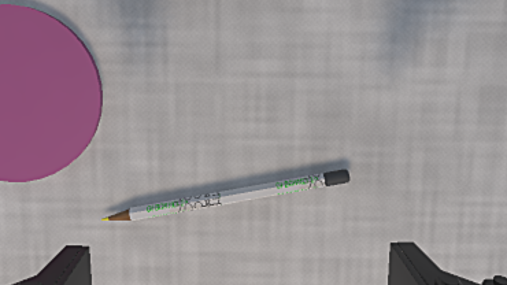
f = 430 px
[request] Verify: TCP axis passes within 5 cm of the coaster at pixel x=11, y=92. Reply YES or NO.
[reply] NO.
[request] Tell me how the hand must move, in its own frame, to be at pixel x=343, y=136. Use centimetres.
[reply] right by 5.2, then up by 2.9, then forward by 7.2
[request] How far in front of the end effector tip, along its axis, is the coaster, in centimetres? Leave out the unit.
[reply] 7.2
[request] How far do I need to slide sideways to line up with the pencil, in centimetres?
[reply] left by 0.4
[request] The pencil: how far in front of the fingers, along the direction the hand points, in centimetres? Leave out the unit.
[reply] 6.5
